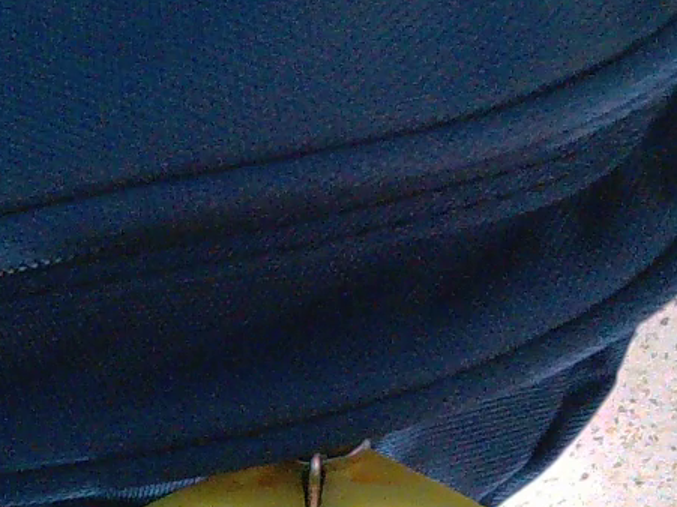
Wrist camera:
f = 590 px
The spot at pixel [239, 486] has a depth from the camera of 7 cm.
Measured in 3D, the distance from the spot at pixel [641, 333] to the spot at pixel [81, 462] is 22 cm.
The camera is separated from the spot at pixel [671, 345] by 24 cm.
